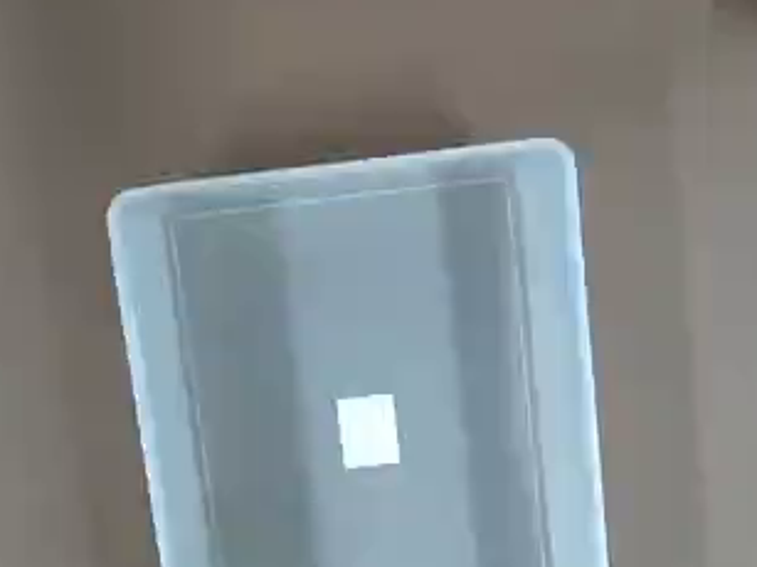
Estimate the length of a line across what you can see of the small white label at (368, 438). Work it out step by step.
Physical size ≈ 4.4 cm
Endpoints: (364, 398), (371, 467)
Apparent size = √((371 - 364)² + (467 - 398)²) = 69 px
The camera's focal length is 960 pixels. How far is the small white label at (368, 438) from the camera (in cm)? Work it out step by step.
Depth = focal length · physical size / apparent size = 960 · 4.4 / 69 = 61.2 cm
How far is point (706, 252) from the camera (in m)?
0.58
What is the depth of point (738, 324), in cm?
59.0
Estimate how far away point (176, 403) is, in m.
0.57
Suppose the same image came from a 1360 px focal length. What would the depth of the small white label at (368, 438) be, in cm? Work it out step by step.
Depth = focal length · physical size / apparent size = 1360 · 4.4 / 69 = 86.7 cm
